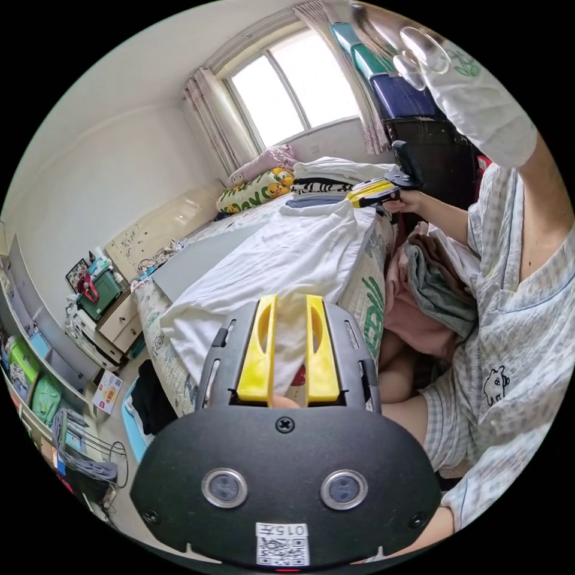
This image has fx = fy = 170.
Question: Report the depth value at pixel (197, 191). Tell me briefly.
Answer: Roughly 2.95m.

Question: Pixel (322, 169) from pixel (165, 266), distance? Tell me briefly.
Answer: It comes to 1.86m.

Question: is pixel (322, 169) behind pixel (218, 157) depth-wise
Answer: No.

